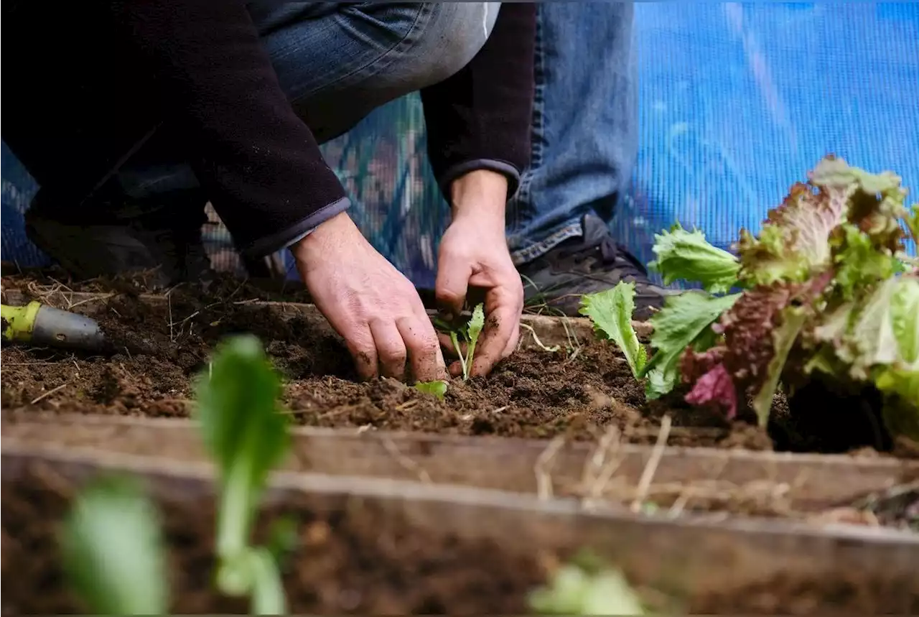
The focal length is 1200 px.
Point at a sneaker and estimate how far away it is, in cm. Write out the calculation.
Pixel: (124, 237)
Edges: (26, 230), (203, 245)
Size in pixels = sqrt((203 - 26)^2 + (245 - 230)^2) = 178 px
Real size: about 18.7 cm
Distance = focal length * real size / size in pixels = 1200 * 18.7 / 178 = 126.1 cm
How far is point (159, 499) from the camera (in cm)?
63.4
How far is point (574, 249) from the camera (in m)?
1.307
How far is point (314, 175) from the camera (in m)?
0.980
